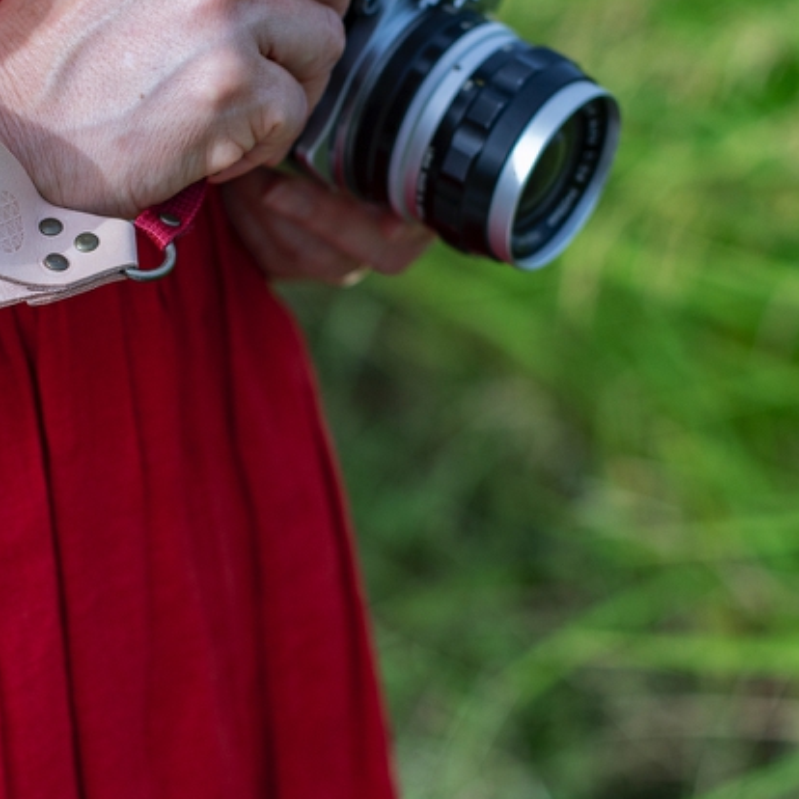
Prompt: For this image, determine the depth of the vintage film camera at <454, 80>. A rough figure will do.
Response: 713 mm.

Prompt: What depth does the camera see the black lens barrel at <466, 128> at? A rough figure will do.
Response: 709 mm.

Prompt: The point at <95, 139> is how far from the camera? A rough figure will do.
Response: 615 mm.

